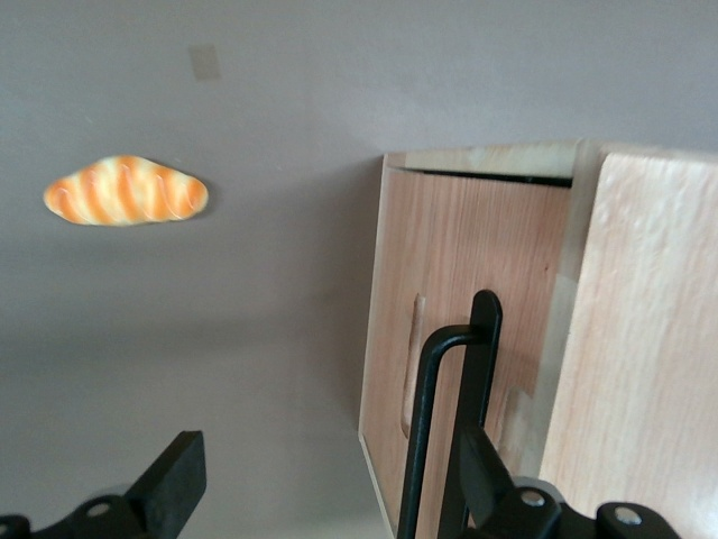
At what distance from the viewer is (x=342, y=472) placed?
546 millimetres

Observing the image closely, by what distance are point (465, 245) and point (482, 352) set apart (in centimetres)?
6.8

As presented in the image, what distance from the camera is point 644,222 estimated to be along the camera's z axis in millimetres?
157

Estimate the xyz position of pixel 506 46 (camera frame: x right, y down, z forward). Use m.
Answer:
(0.152, -0.243, 0.458)

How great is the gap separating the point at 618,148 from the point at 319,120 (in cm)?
33.7

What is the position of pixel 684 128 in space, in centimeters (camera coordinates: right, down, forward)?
(38.9, -17.8, 52.3)

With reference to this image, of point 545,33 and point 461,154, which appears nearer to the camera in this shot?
point 461,154

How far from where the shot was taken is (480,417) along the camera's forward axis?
230mm

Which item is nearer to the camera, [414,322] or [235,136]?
[414,322]

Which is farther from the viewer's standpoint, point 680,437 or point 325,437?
point 325,437

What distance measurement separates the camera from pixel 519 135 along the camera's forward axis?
485 millimetres

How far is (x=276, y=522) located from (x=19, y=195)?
18.19 inches

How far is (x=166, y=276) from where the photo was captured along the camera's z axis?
447 millimetres

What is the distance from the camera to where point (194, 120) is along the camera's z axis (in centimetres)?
41.7

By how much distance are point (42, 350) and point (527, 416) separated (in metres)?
0.472

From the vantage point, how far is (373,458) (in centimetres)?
46.4

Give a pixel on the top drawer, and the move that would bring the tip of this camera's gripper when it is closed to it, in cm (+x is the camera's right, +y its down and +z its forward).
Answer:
[466,271], offset (7.4, -5.5, 9.7)

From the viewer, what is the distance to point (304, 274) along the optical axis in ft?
1.559
